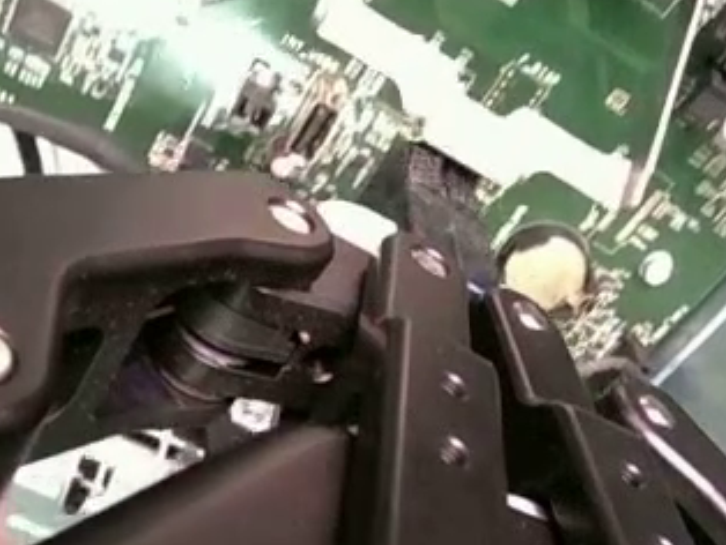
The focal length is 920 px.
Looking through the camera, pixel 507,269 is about 213 mm away.
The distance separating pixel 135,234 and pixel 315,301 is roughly 29 mm.
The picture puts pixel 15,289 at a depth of 81 mm.
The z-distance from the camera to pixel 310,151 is 193 mm.
